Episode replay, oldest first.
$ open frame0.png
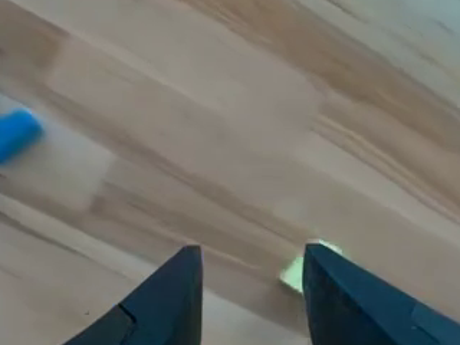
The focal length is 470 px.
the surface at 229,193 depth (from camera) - 10.0 inches
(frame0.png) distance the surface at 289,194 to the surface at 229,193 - 1.4 inches
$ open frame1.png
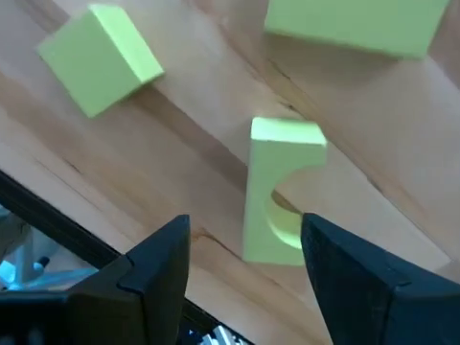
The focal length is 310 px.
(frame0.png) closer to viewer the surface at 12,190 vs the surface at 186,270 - the surface at 186,270
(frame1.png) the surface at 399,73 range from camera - 5.1 inches
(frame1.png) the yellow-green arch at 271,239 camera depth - 5.6 inches
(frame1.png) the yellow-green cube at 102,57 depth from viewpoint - 4.5 inches
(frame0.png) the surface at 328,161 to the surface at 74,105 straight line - 5.6 inches
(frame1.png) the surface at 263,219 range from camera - 5.4 inches
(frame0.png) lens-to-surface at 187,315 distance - 3.0 inches
